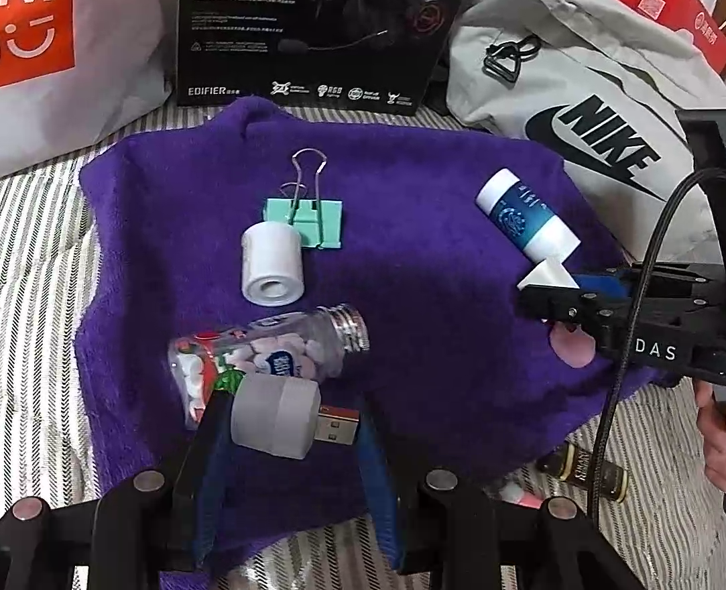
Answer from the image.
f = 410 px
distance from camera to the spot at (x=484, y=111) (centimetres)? approx. 33.7 cm
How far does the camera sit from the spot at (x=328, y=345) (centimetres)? approx. 16.4 cm
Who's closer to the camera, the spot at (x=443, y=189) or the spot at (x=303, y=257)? the spot at (x=303, y=257)
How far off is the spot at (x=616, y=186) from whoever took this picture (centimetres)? approx. 31.1 cm
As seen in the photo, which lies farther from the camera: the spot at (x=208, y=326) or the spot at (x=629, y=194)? the spot at (x=629, y=194)
